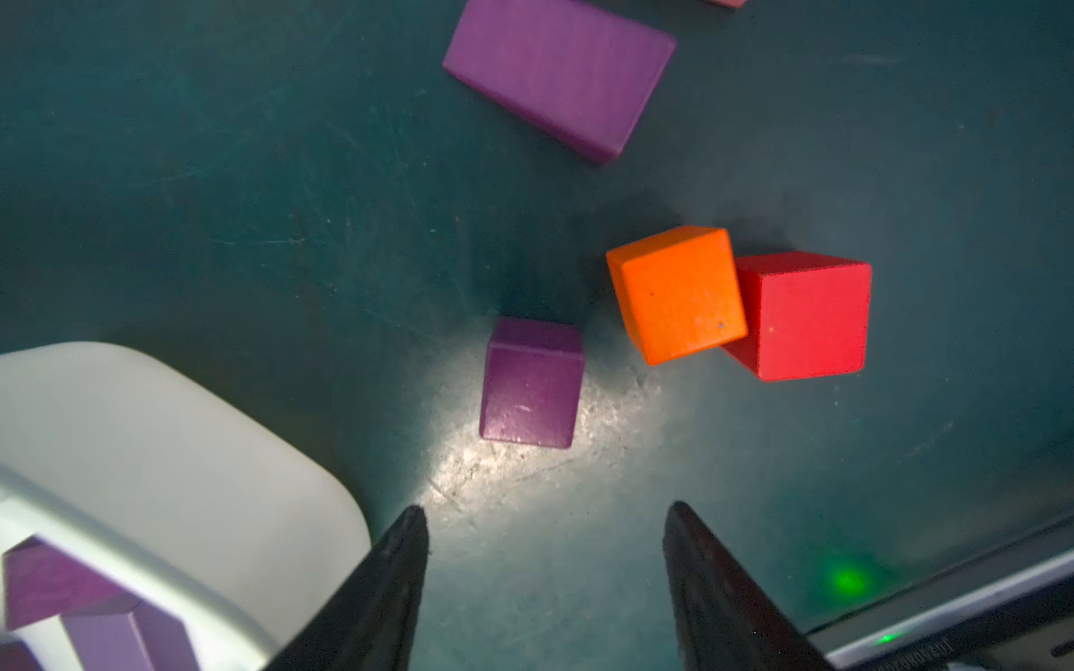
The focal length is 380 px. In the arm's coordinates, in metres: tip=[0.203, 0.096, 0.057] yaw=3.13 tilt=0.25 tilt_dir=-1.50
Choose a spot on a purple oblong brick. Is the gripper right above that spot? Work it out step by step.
Purple oblong brick: pixel (557, 76)
Where the gripper would land: (541, 430)
Error right in the picture ≈ 0.004 m
Error up in the picture ≈ 0.108 m
Picture right, in the arm's axes = (cos(yaw), sin(yaw)) = (cos(3.13), sin(3.13)) = (-1.000, 0.012)
Picture up, in the arm's axes = (-sin(yaw), cos(yaw)) = (-0.012, -1.000)
Move = error right × picture right + error up × picture up = 0.004 × (-1.000, 0.012) + 0.108 × (-0.012, -1.000) = (-0.005, -0.108) m
Target = tip + move = (0.203, 0.096) + (-0.005, -0.108) = (0.198, -0.012) m
Length of the move = √((-0.005)² + (-0.108)²) = 0.108 m
Lined up (within 0.02 m)? 0.108 ≥ 0.02, so no
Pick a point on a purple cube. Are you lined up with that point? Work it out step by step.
Purple cube: pixel (532, 384)
Where the gripper would land: (541, 430)
Error right in the picture ≈ -0.002 m
Error up in the picture ≈ 0.029 m
Picture right, in the arm's axes = (cos(yaw), sin(yaw)) = (cos(3.13), sin(3.13)) = (-1.000, 0.012)
Picture up, in the arm's axes = (-sin(yaw), cos(yaw)) = (-0.012, -1.000)
Move = error right × picture right + error up × picture up = -0.002 × (-1.000, 0.012) + 0.029 × (-0.012, -1.000) = (0.002, -0.029) m
Target = tip + move = (0.203, 0.096) + (0.002, -0.029) = (0.205, 0.067) m
Length of the move = √(0.002² + (-0.029)²) = 0.029 m
Lined up (within 0.02 m)? 0.029 ≥ 0.02, so no
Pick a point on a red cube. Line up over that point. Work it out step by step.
Red cube: pixel (804, 314)
Where the gripper would land: (541, 430)
Error right in the picture ≈ 0.072 m
Error up in the picture ≈ 0.049 m
Picture right, in the arm's axes = (cos(yaw), sin(yaw)) = (cos(3.13), sin(3.13)) = (-1.000, 0.012)
Picture up, in the arm's axes = (-sin(yaw), cos(yaw)) = (-0.012, -1.000)
Move = error right × picture right + error up × picture up = 0.072 × (-1.000, 0.012) + 0.049 × (-0.012, -1.000) = (-0.073, -0.048) m
Target = tip + move = (0.203, 0.096) + (-0.073, -0.048) = (0.130, 0.048) m
Length of the move = √((-0.073)² + (-0.048)²) = 0.087 m
Already lined up (within 0.02 m)? 0.087 ≥ 0.02, so no
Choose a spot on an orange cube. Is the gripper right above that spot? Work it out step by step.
Orange cube: pixel (678, 294)
Where the gripper would land: (541, 430)
Error right in the picture ≈ 0.037 m
Error up in the picture ≈ 0.053 m
Picture right, in the arm's axes = (cos(yaw), sin(yaw)) = (cos(3.13), sin(3.13)) = (-1.000, 0.012)
Picture up, in the arm's axes = (-sin(yaw), cos(yaw)) = (-0.012, -1.000)
Move = error right × picture right + error up × picture up = 0.037 × (-1.000, 0.012) + 0.053 × (-0.012, -1.000) = (-0.038, -0.053) m
Target = tip + move = (0.203, 0.096) + (-0.038, -0.053) = (0.165, 0.043) m
Length of the move = √((-0.038)² + (-0.053)²) = 0.065 m
Lined up (within 0.02 m)? 0.065 ≥ 0.02, so no
